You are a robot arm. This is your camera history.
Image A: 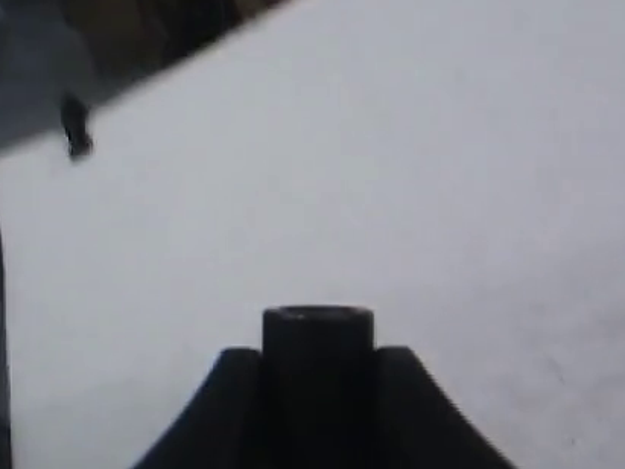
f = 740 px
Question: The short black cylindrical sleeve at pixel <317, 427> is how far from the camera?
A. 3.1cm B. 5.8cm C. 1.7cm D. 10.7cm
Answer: D

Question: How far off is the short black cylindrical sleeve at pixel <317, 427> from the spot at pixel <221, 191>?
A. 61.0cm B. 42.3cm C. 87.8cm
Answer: B

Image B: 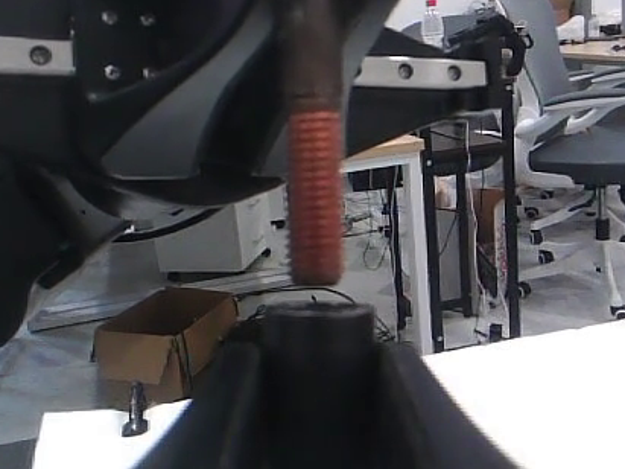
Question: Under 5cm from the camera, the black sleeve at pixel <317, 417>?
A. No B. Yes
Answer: A

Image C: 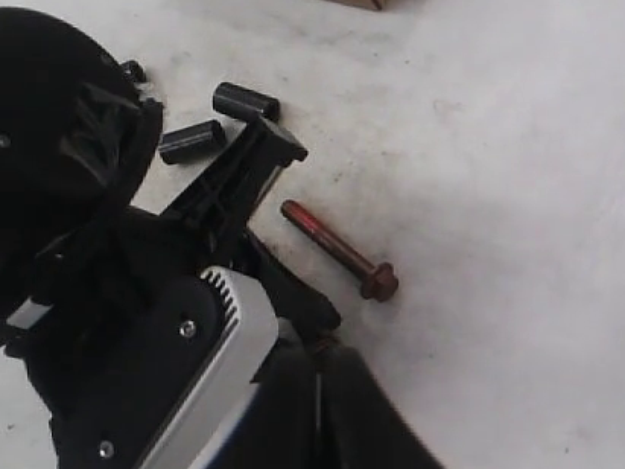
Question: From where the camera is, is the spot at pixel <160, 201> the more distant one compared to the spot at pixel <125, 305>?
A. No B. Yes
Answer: B

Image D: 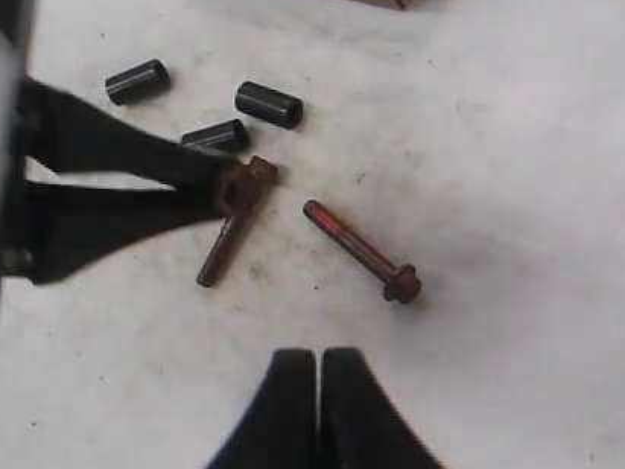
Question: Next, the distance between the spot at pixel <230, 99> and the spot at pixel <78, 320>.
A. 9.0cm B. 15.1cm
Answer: B

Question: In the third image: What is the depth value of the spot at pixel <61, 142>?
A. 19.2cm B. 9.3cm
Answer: A

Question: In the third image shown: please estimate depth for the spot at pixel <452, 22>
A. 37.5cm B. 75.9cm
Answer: A

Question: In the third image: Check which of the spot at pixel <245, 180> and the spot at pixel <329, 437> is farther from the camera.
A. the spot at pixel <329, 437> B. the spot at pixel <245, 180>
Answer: B

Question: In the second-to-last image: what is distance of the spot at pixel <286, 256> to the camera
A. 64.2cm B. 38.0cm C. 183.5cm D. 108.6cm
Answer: B

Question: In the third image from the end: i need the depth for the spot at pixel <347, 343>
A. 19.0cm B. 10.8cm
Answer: B

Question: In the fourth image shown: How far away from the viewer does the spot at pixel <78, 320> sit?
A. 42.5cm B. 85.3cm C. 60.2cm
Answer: A

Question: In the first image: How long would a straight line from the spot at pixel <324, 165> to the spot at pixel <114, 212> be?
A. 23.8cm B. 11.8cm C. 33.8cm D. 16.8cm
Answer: D

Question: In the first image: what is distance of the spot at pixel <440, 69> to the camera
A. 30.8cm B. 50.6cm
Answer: B

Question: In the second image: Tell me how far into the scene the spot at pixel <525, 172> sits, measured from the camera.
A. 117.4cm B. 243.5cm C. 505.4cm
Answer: B

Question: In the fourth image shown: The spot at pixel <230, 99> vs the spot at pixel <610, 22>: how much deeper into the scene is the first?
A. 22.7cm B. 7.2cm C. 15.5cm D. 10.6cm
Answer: B

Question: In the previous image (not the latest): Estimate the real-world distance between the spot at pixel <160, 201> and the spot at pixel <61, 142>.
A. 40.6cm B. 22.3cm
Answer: B

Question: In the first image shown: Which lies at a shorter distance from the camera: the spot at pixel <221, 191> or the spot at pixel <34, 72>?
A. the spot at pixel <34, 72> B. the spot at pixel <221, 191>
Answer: B

